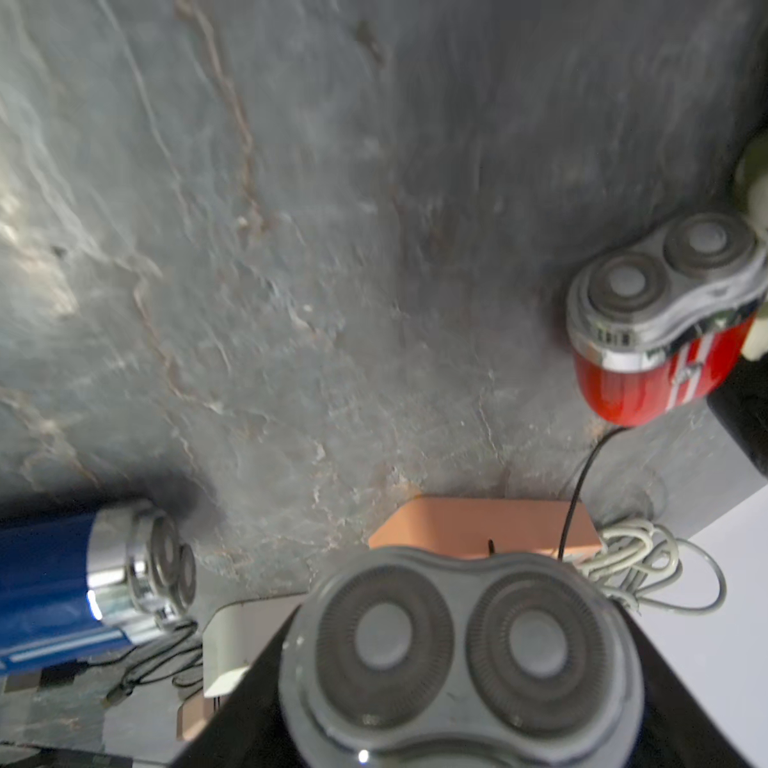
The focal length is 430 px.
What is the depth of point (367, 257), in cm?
10.6
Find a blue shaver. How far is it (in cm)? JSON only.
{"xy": [23, 598], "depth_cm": 11.5}
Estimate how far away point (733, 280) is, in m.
0.108
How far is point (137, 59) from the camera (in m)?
0.067
